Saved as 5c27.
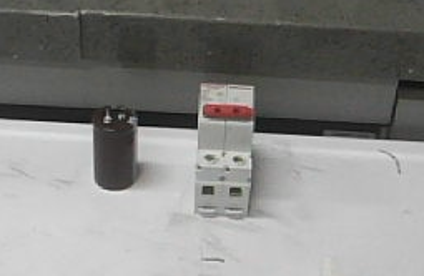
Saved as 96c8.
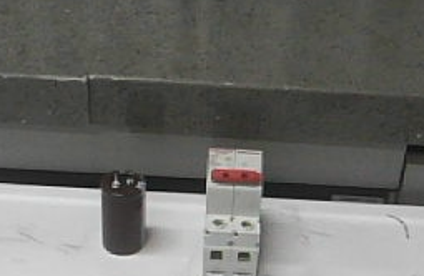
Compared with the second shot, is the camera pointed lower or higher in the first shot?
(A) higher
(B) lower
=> (B)
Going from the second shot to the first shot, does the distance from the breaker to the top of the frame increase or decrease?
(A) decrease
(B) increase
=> (A)
